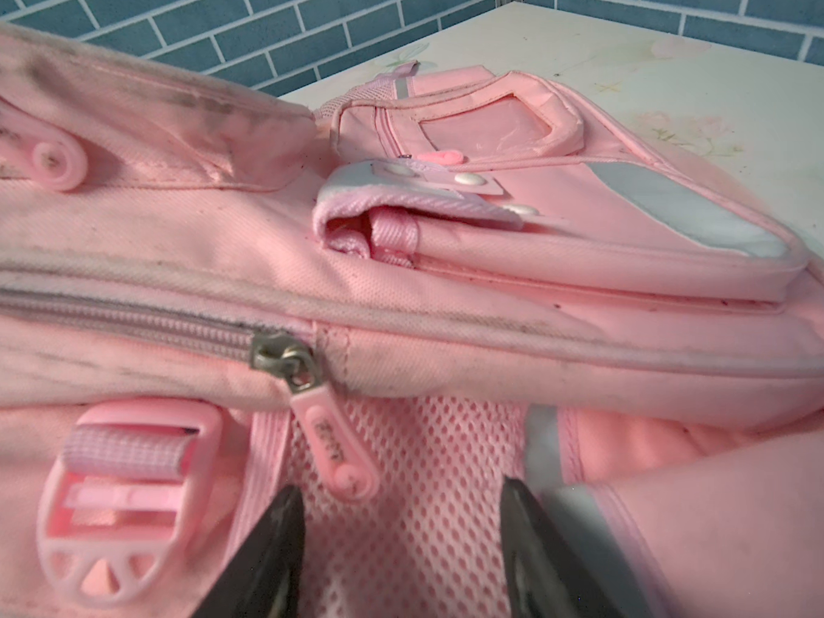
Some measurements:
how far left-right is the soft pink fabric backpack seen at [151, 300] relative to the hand 5.9 centimetres to the left
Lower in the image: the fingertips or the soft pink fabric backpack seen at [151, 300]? the fingertips
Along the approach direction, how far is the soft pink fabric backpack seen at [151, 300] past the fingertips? ~2.7 centimetres
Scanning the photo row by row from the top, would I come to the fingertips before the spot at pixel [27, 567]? yes
